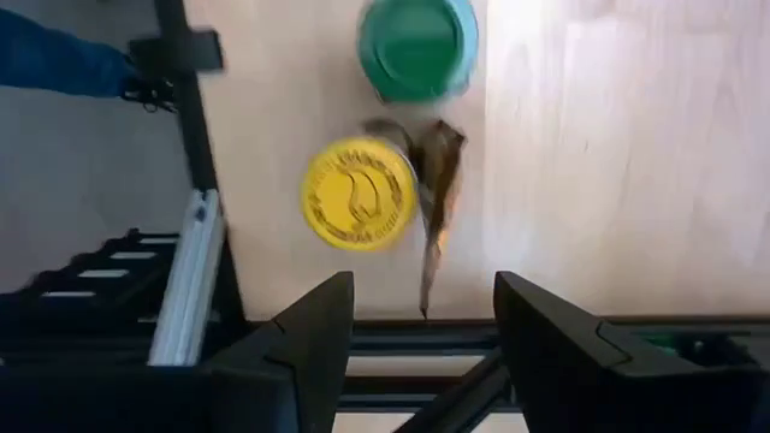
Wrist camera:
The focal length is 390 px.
The breadth of the yellow-lidded jar at (359, 196) is about 1.9 inches.
